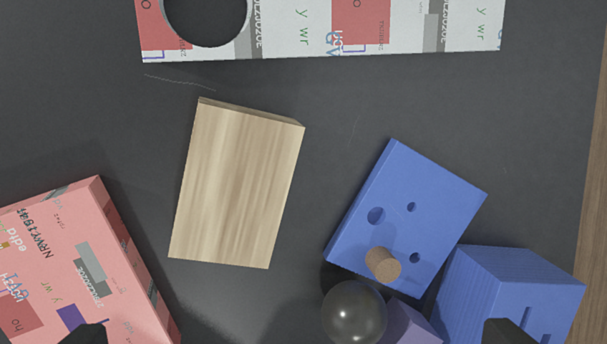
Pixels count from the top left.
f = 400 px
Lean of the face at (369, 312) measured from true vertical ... 52°
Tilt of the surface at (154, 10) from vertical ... 90°
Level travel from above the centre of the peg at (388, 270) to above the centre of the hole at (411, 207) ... 4 centimetres
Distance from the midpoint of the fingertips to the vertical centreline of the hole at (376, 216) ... 9 centimetres
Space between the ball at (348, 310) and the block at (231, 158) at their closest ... 5 centimetres
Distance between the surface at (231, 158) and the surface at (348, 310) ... 12 centimetres
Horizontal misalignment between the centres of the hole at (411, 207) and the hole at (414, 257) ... 4 centimetres
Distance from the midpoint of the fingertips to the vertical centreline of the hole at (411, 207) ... 11 centimetres
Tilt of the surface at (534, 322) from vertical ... 90°
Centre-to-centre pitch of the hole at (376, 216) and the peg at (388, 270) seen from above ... 3 centimetres
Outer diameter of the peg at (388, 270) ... 2 centimetres
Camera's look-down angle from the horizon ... 69°
